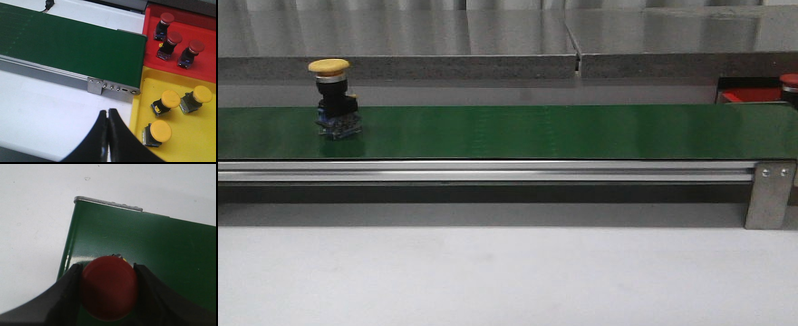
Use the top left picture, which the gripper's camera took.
Q: Going 12 in along the direction the fingers point: short of the yellow tray at (189, 148) still?
A: No.
Q: Going 8.4 in along the direction the fingers point: short of the red tray at (202, 72) still?
A: Yes.
Q: To center the yellow tray at (189, 148) on the gripper's axis, what sideways and vertical motion is required? Answer in inches.
A: right: 6.6, down: 7.6
Q: left or right to line up w/ the red tray at (202, 72)?
A: right
